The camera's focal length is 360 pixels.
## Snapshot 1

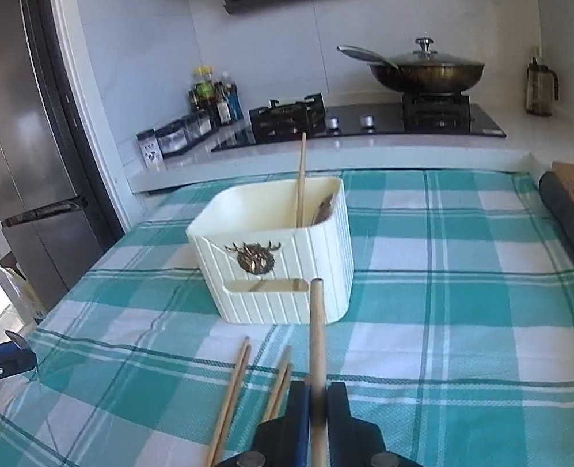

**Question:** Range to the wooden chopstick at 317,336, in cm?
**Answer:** 13.0 cm.

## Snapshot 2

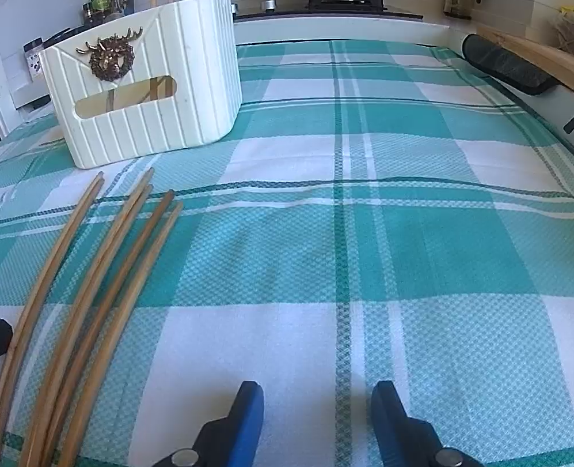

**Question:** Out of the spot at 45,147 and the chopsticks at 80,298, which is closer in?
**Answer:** The chopsticks at 80,298.

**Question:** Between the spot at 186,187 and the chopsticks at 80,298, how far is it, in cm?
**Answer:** 10.6 cm.

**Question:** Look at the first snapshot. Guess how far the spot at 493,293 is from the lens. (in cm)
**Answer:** 35.7 cm.

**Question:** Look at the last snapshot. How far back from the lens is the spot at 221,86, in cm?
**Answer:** 26.8 cm.

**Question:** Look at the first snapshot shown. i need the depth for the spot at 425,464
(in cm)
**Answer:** 21.6 cm.

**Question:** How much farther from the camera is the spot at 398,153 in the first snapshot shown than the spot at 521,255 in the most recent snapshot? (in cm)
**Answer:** 53.8 cm.

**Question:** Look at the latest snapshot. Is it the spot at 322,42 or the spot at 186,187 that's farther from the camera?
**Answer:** The spot at 322,42.

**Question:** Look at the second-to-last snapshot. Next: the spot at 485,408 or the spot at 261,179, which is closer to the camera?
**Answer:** The spot at 485,408.

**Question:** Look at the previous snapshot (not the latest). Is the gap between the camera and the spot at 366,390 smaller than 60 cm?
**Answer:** Yes.

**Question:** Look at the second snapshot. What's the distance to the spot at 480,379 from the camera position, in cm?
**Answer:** 11.2 cm.

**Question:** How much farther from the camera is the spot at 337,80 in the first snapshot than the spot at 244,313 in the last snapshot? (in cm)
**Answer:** 104.2 cm.

